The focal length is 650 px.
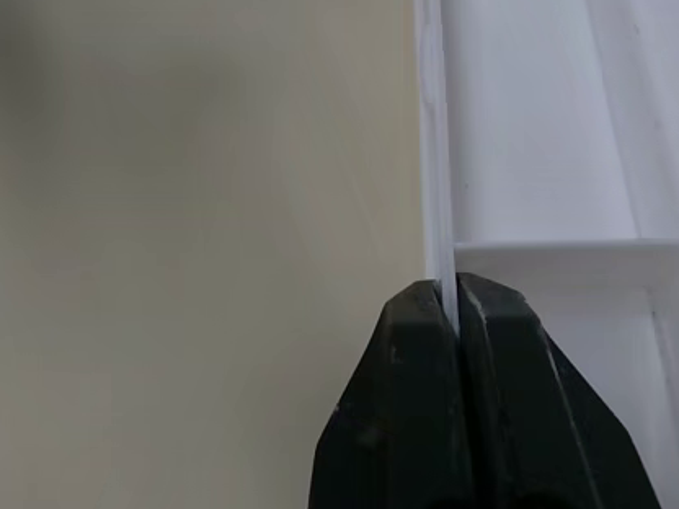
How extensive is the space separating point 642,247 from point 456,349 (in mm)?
61

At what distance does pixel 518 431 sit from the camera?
0.200ft

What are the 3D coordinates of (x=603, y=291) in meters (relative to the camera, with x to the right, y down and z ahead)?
(0.049, 0.007, 0.115)

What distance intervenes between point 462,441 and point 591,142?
89 mm

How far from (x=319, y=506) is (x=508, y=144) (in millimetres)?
90

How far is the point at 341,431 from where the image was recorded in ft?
0.22

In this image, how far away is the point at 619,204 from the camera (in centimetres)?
12.2

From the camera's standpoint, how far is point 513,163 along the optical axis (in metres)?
0.13

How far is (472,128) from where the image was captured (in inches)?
5.15

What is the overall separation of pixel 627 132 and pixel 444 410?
3.64 inches

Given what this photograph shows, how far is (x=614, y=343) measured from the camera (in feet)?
0.36

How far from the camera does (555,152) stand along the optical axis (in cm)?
12.8

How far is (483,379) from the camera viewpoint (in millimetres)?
67

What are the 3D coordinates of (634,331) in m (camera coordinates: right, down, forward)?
(0.053, 0.014, 0.111)

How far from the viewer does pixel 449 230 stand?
0.11 m

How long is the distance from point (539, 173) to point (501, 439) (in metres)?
0.08

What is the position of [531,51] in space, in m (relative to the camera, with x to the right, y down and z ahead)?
(0.043, -0.046, 0.140)
